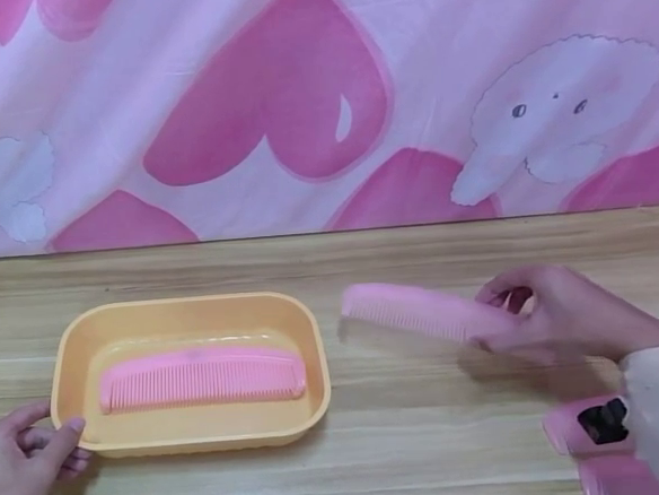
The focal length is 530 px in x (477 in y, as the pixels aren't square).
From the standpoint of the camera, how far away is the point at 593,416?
1.508 ft

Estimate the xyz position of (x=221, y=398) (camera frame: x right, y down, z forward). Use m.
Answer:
(-0.101, 0.158, 0.477)

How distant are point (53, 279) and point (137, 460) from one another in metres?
0.272

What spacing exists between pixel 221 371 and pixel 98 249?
0.254 meters

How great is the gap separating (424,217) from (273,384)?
12.06 inches

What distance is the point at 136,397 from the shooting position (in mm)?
457

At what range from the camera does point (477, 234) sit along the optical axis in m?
0.673

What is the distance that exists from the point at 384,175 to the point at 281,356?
0.839 ft

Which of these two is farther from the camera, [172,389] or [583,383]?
[583,383]

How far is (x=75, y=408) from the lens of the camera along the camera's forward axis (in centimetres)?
45.6

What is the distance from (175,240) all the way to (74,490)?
33.1 centimetres

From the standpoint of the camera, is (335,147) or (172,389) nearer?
(172,389)

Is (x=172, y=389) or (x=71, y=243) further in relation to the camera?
(x=71, y=243)

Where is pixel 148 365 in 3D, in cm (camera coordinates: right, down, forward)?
(-17.2, 12.4, 47.3)

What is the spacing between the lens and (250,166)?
577 mm

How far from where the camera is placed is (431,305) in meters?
0.535

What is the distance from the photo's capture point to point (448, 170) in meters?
0.639

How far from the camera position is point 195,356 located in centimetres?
49.2

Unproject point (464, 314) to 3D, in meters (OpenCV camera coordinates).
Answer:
(0.126, 0.073, 0.532)

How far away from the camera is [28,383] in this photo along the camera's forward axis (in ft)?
1.530

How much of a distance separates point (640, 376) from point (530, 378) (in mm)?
145
